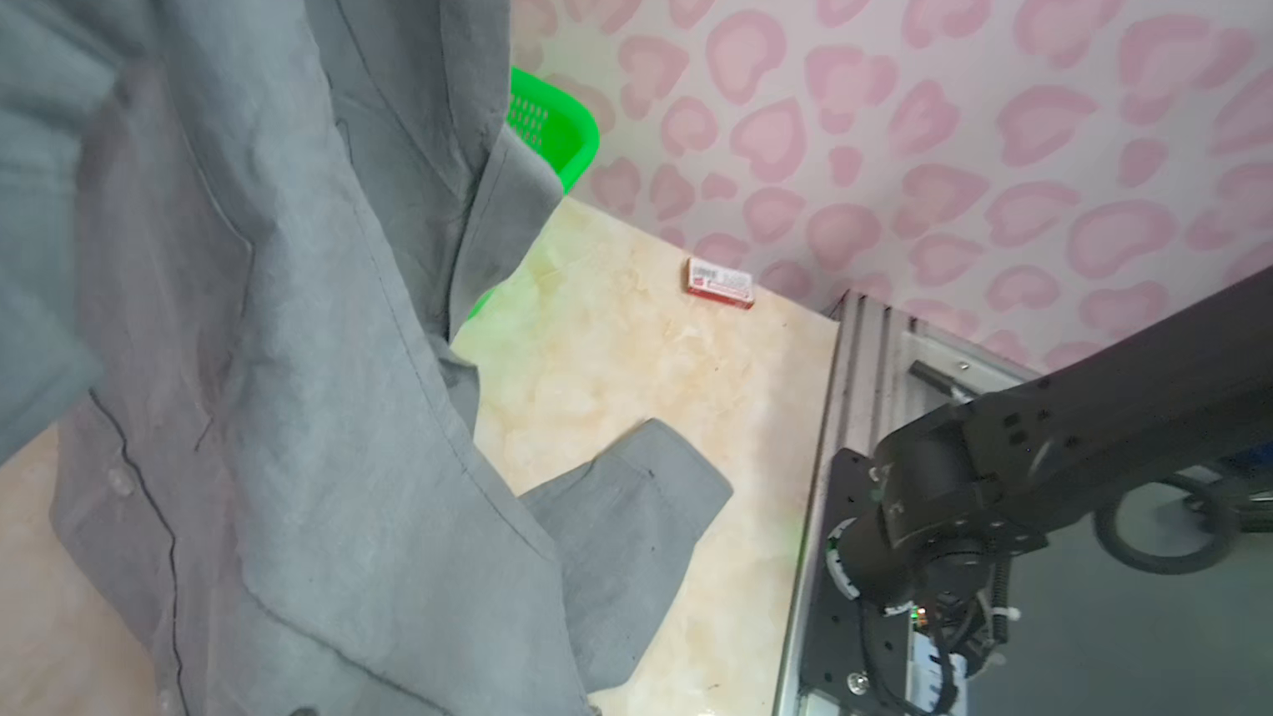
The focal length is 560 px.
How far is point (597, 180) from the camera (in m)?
0.659
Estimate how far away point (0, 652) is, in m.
0.302
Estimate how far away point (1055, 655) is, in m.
0.427
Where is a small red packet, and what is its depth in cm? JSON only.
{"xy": [722, 284], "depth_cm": 56.9}
